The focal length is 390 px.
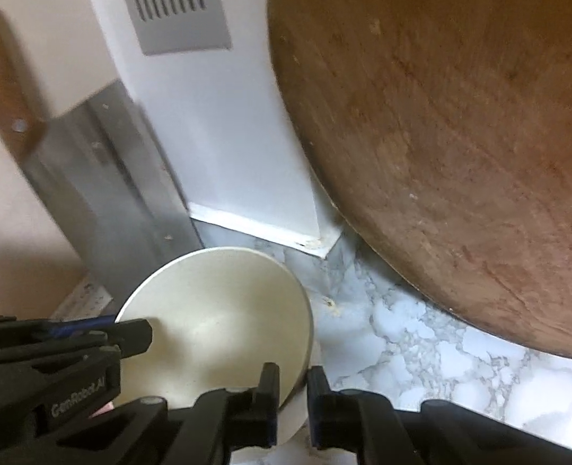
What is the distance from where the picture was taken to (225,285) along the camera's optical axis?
0.686ft

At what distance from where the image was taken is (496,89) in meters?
0.139

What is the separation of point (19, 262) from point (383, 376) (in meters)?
0.271

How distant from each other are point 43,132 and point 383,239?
0.223 metres

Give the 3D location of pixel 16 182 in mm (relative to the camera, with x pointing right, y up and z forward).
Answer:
(-178, 39, 216)

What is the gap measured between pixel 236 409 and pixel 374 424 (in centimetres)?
3.7

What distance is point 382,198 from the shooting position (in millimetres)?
212

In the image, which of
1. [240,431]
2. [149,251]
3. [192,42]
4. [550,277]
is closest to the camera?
[240,431]

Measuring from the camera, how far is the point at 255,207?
0.987 feet

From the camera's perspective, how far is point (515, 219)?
7.06 inches

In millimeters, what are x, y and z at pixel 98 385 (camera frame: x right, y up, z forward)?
(-68, -53, 123)

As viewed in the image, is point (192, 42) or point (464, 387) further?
point (464, 387)

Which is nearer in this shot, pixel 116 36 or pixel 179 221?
pixel 116 36

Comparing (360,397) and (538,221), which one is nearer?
(360,397)

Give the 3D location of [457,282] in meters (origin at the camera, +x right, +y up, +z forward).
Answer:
(0.110, -0.030, 0.234)

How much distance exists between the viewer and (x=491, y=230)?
0.193 m

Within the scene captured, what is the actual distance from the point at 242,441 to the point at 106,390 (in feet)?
0.225

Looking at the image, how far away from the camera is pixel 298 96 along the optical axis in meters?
0.185

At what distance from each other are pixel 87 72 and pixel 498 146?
0.260m

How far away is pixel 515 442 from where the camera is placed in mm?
62

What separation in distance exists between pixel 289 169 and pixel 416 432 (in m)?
0.198

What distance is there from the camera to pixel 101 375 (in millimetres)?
125

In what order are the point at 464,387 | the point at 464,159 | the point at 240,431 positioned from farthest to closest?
the point at 464,387 → the point at 464,159 → the point at 240,431
